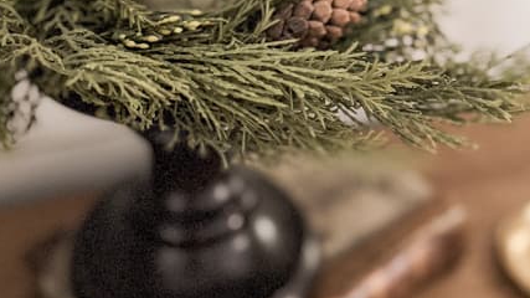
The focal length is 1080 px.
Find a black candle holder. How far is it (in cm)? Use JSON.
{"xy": [194, 256], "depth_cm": 50.2}
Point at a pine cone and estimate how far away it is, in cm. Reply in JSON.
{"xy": [319, 15], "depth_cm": 41.0}
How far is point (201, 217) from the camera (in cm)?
50.4
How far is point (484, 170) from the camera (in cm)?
63.6
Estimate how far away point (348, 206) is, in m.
0.577
